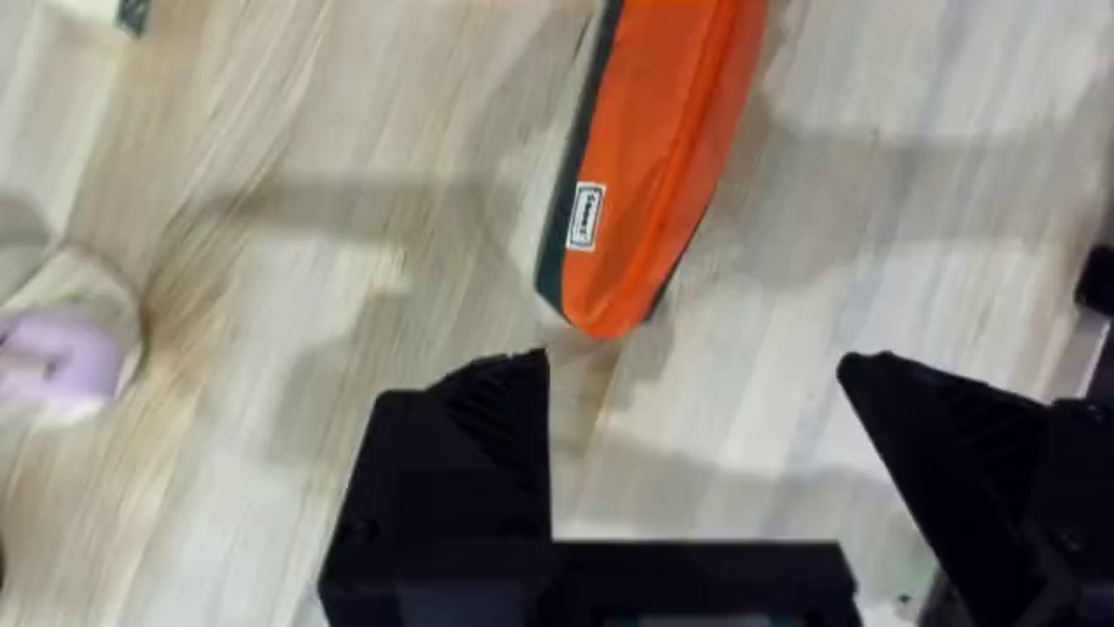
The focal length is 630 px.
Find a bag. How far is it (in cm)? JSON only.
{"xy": [653, 157], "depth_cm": 32.1}
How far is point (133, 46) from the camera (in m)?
0.34
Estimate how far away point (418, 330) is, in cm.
38.2
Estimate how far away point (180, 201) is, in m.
0.35
